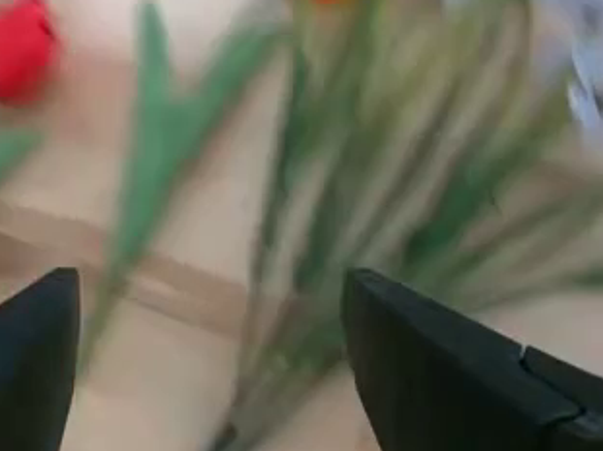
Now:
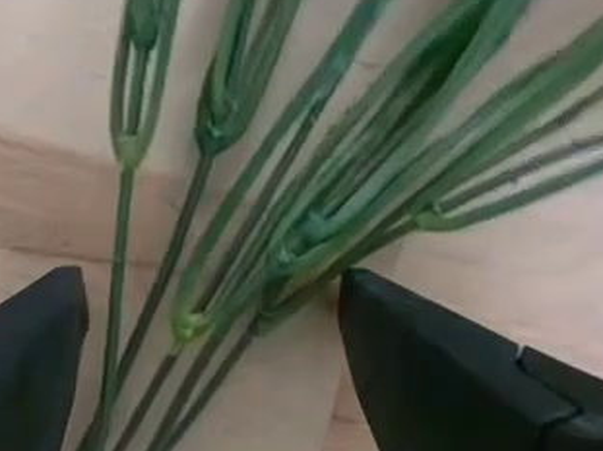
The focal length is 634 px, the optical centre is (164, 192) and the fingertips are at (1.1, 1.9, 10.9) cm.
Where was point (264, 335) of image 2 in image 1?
[328, 375]
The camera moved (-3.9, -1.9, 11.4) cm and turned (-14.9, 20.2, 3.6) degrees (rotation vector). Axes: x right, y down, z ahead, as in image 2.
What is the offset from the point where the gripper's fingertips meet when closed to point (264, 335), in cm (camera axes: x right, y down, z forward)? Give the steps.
In image 1: (328, 375)
Lens distortion: small
With the camera's turn undone = (328, 375) rotated by (14.9, -20.2, -3.6) degrees = (103, 198)
Parallax in x = 103 - 264 = -161 px
Pixels from centre = 103 - 164 = -61 px
Depth = (focal length * move right - pixels from centre * move ahead) / parallax = (634 * (-3.9) - (-61) * 11.4) / (-161) = (-2472.6 - (-695.4)) / (-161) = -1777.2 / (-161) = 11.0 cm
Right of the camera = (x - centre x) * depth / focal length = (264 - 164) * 11.0 / 634 = 1.7 cm
Down from the camera = (y - centre y) * depth / focal length = (335 - 192) * 11.0 / 634 = 2.5 cm
From the fingertips = (right, down, depth) - fingertips = (1.7, 2.5, 11.0) - (1.1, 1.9, 10.9) = (0.6, 0.6, 0.1) cm
Would closing now pinch that exact spot? yes
